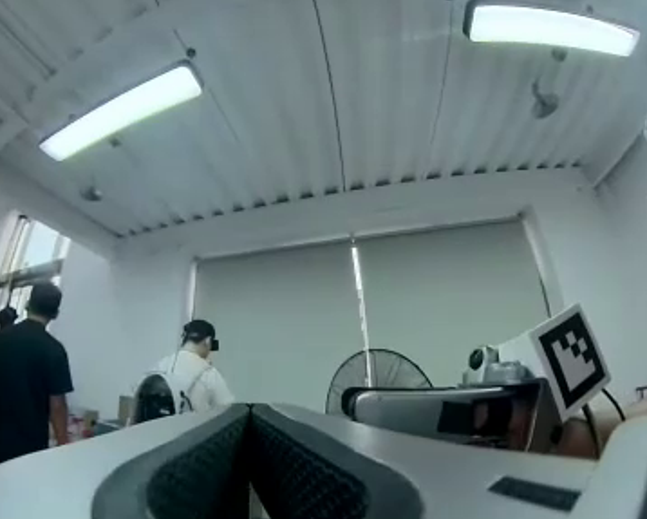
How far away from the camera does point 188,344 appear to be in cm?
132.9

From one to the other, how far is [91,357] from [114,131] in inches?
113.32

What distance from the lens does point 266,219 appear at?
2788 millimetres

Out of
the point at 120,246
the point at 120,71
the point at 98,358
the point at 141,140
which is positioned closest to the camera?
the point at 120,71

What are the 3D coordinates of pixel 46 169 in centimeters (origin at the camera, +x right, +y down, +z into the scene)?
(-240.4, -87.2, 155.4)

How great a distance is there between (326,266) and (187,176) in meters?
1.59

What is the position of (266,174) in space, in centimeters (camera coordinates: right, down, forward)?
(-47.6, -75.3, 229.9)

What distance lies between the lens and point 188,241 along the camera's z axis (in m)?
2.84

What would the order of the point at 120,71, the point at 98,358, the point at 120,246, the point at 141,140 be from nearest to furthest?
the point at 120,71 → the point at 141,140 → the point at 98,358 → the point at 120,246

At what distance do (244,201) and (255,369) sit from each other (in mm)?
1670

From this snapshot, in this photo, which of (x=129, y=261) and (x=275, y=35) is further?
(x=129, y=261)

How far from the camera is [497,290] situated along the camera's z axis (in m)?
2.48

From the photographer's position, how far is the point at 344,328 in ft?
8.25

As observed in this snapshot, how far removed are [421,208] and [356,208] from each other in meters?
0.62

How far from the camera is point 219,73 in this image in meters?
1.37

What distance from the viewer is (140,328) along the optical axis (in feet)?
8.31

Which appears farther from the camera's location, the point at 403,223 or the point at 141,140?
the point at 403,223

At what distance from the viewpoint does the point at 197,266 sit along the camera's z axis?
2.94 metres

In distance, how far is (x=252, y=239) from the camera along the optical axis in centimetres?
276.4

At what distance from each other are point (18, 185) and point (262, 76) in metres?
2.49

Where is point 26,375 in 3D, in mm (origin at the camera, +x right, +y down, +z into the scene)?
(-1222, 511, 652)

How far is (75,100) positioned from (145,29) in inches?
30.03
